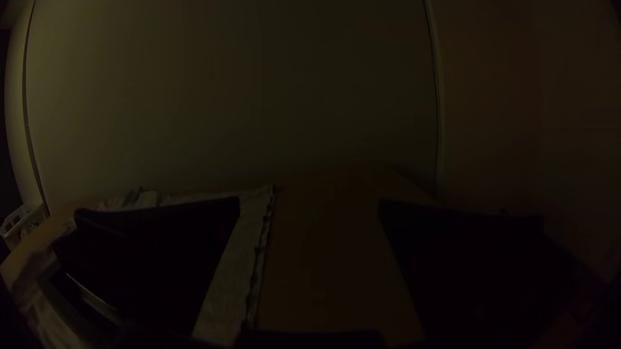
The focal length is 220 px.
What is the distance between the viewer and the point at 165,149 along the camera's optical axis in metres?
0.538

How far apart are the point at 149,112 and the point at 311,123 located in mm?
466

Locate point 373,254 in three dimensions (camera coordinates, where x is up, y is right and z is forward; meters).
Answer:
(-0.137, 0.082, 0.252)

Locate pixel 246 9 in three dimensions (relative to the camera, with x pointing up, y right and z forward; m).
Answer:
(0.370, -0.167, 0.495)

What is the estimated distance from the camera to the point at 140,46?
1.499ft

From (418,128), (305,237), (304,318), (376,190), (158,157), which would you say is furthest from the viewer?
(418,128)

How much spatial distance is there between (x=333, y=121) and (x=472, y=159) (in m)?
0.513

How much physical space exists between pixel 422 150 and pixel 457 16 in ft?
1.649

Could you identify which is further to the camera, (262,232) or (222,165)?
(222,165)

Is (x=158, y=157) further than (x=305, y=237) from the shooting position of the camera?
Yes

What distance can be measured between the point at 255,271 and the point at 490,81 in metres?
0.886

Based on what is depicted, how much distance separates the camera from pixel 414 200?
351 millimetres

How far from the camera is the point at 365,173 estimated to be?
0.509 m

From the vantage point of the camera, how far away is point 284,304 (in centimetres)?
19.3

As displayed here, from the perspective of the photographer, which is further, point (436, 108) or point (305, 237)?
point (436, 108)

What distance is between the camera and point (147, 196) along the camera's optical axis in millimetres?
510

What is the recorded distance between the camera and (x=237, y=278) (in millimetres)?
229

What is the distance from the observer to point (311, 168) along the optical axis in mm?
610

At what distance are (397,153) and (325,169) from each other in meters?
0.233

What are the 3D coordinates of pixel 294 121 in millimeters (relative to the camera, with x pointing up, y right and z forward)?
(69, -38, 578)

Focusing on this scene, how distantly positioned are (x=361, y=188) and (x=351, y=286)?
0.818 feet

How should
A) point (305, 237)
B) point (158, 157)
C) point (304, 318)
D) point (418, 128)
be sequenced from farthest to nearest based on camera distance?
point (418, 128), point (158, 157), point (305, 237), point (304, 318)

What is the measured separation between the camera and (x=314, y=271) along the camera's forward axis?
0.787 feet
